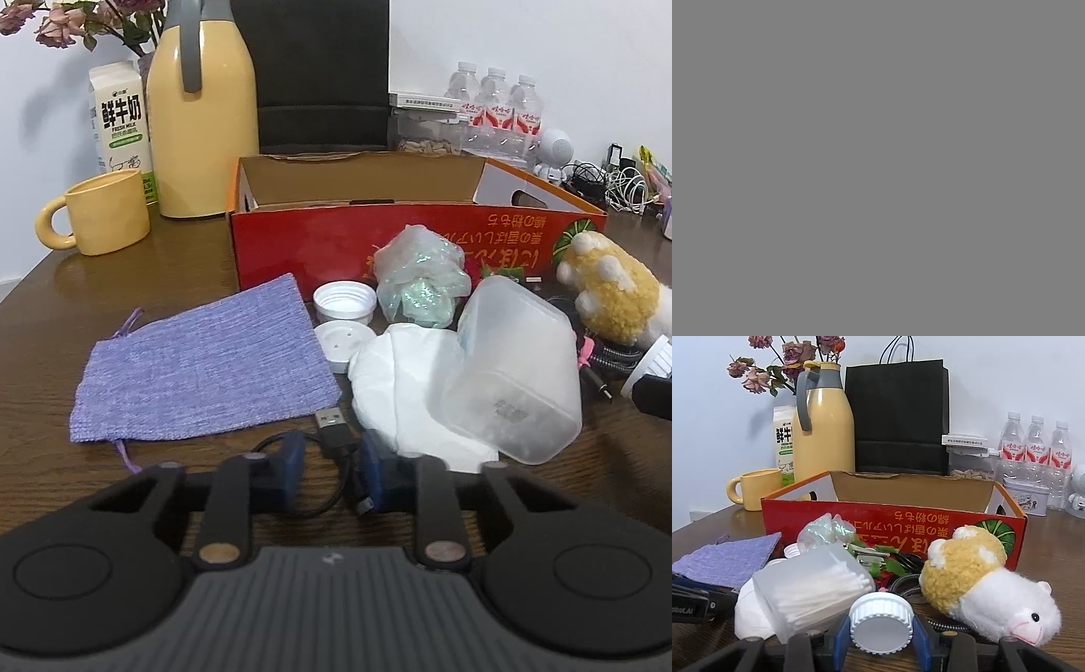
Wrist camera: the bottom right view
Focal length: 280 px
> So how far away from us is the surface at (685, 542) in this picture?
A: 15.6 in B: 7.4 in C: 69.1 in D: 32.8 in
A
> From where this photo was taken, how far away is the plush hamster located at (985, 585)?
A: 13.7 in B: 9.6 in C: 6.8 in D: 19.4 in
C
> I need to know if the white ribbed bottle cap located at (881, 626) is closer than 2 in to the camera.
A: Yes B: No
B
